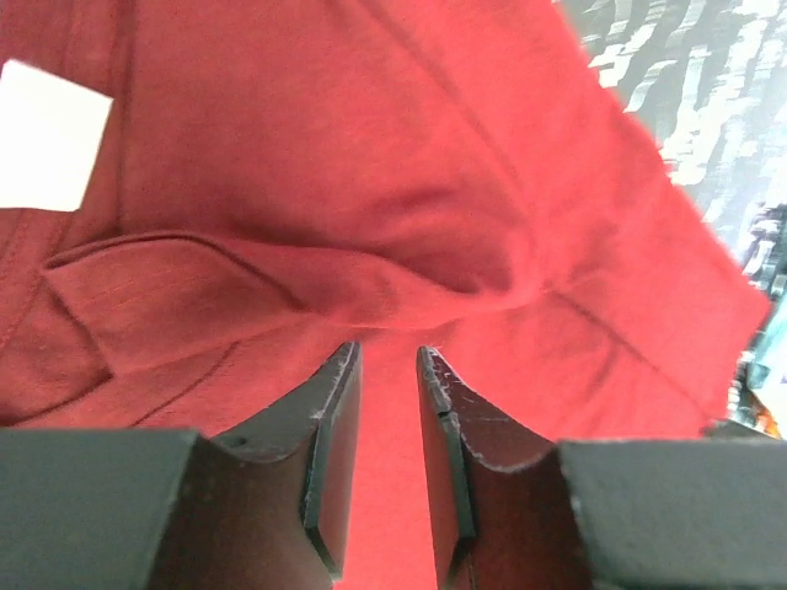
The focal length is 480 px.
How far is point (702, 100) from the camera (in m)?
0.34
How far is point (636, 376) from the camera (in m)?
0.36
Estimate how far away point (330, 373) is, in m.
0.12
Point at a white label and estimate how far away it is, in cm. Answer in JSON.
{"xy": [53, 119], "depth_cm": 11.6}
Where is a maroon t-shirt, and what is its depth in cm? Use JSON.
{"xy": [397, 177], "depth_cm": 19.0}
